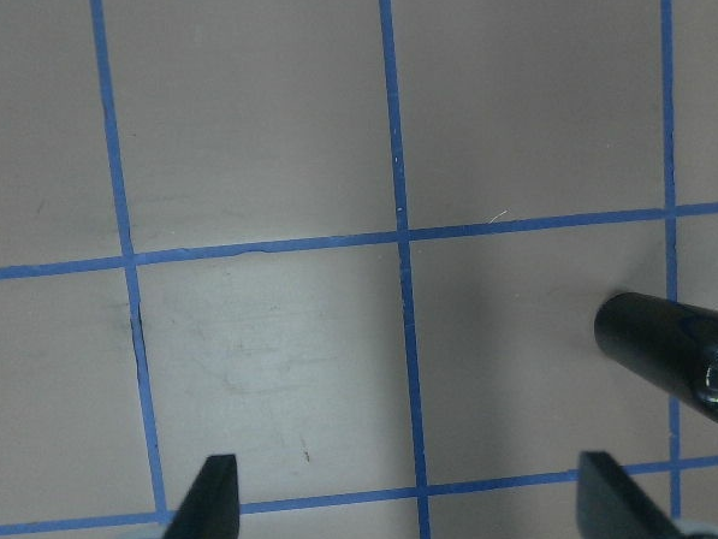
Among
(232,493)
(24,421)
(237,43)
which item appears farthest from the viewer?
(24,421)

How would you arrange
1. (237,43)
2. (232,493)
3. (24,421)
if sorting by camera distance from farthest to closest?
(24,421), (237,43), (232,493)

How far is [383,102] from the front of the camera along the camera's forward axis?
47.7 centimetres

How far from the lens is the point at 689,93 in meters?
0.483

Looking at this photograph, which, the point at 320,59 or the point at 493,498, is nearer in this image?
the point at 320,59

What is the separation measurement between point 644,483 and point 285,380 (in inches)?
13.83

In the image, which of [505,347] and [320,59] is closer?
[320,59]

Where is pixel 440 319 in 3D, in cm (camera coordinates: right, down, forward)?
(7.4, 4.5, 50.1)

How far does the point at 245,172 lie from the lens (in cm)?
48.1

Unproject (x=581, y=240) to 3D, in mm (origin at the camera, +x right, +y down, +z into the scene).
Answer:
(199, -26, 496)

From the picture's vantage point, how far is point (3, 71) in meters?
0.465

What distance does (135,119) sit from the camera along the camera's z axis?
472mm

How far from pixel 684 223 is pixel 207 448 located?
0.477 m

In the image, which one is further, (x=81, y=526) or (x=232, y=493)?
(x=81, y=526)

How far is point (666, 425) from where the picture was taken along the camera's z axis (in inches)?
20.44

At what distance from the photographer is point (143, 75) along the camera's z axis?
468 millimetres

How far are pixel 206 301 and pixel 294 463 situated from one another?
0.169 metres

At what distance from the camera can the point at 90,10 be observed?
1.512ft

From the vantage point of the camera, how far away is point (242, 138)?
477 mm

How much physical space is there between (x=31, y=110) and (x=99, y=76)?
6.4 cm

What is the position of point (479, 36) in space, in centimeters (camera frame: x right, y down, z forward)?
(10.3, -19.9, 47.2)

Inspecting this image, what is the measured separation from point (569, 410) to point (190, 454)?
35.0 centimetres

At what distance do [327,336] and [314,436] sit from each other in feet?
0.308
